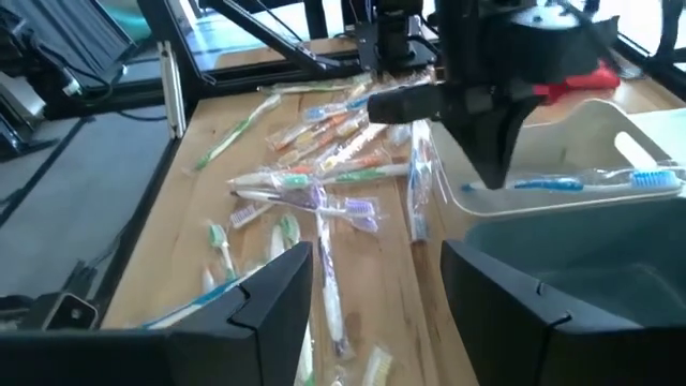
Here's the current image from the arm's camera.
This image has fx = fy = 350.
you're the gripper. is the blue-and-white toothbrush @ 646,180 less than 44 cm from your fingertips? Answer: yes
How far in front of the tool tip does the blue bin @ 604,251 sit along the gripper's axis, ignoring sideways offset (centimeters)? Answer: 16.8 cm
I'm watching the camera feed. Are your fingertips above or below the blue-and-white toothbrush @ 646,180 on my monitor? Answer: below
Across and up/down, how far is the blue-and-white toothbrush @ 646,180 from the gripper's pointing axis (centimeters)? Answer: 23.1 cm right, 3.4 cm down
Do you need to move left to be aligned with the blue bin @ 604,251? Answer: no
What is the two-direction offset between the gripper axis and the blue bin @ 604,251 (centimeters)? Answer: 21.1 cm right, 9.9 cm down
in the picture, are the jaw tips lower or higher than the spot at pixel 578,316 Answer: higher
